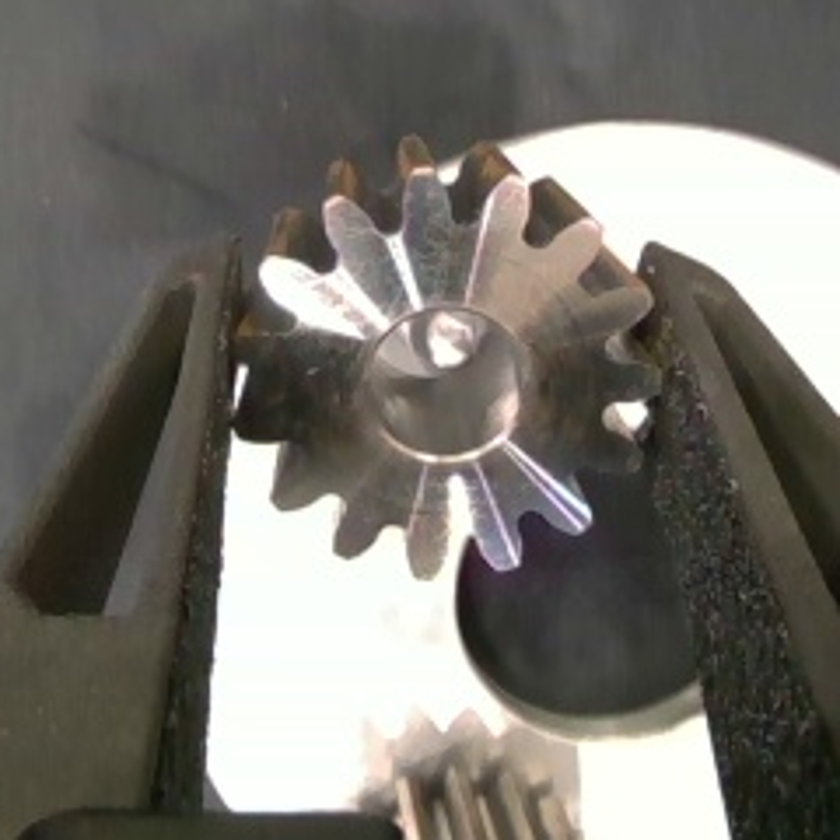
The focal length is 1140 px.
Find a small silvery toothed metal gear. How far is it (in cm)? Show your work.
Position in the image: (435, 355)
Endpoints: (402, 527), (502, 159)
Span in the image = sqrt((502 - 402)^2 + (527 - 159)^2) = 381 px
True span: about 3.8 cm
Depth = focal length * true span / span in the image = 1140 * 3.8 / 381 = 11.4 cm
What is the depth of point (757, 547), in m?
0.084
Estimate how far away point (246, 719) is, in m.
0.172
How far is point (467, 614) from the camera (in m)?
0.175
